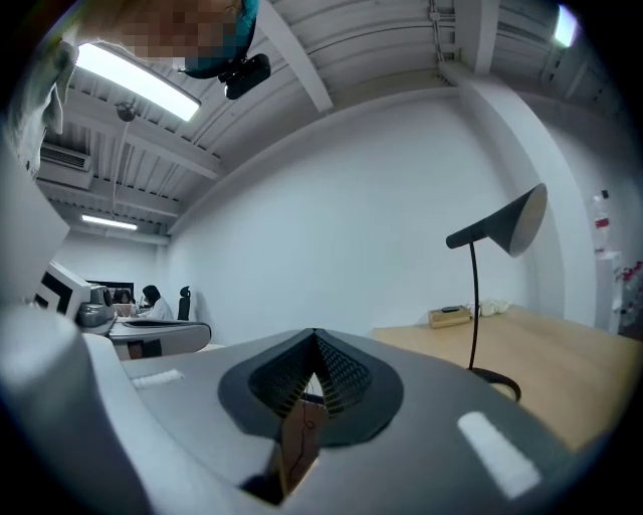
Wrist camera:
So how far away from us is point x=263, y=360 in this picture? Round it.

6 centimetres.

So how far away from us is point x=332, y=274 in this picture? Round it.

109 centimetres.

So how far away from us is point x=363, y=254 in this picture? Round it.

101 centimetres.

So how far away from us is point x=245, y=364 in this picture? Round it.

6 centimetres.

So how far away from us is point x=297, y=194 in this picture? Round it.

128 centimetres.

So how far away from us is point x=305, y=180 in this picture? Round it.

126 centimetres.

